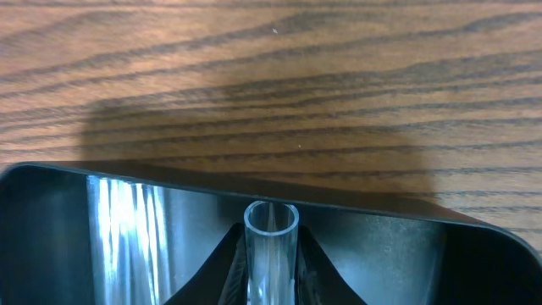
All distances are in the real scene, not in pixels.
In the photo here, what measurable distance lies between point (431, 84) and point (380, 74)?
0.021 metres

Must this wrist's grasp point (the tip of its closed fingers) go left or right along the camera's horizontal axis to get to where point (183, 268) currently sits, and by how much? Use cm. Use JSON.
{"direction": "left", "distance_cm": 4.5}

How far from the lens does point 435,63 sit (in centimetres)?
11.4

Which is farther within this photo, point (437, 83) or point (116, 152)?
point (116, 152)

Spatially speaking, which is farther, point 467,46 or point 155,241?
point 155,241

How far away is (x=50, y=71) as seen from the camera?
14.3 centimetres

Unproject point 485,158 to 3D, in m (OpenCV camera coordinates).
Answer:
(0.090, 0.001, 0.116)

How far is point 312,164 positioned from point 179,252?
80mm

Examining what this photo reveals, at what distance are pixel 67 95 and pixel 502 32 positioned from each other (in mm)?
202

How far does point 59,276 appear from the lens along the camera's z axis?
12.9 cm

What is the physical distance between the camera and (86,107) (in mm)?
143

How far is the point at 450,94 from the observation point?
0.376 ft

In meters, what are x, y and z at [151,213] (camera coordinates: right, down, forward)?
(-0.060, 0.029, 0.137)

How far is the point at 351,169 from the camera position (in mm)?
125

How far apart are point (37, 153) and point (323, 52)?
0.161 metres

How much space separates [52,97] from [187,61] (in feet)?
0.258

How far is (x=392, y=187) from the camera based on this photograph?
123mm

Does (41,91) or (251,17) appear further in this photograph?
(41,91)

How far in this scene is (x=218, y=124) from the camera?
132mm

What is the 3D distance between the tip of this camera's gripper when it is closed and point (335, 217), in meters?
0.039

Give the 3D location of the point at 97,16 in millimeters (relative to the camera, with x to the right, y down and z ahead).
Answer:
(-85, -68, 135)

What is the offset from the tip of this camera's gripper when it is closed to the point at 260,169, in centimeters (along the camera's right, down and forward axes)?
(-0.6, -2.2, 3.4)

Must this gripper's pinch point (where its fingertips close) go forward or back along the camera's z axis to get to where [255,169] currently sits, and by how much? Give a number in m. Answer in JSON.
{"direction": "forward", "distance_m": 0.035}

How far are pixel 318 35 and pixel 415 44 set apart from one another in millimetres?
41

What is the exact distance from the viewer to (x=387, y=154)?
0.400ft
